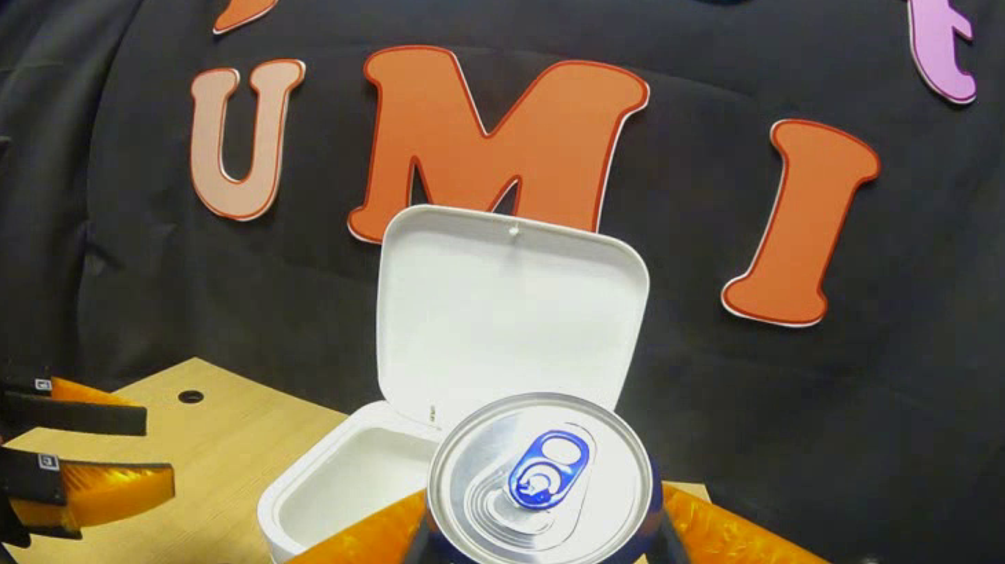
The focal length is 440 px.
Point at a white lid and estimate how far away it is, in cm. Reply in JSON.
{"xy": [510, 293], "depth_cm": 30.0}
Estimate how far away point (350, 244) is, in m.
0.569
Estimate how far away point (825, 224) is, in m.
0.446
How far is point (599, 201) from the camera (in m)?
0.479
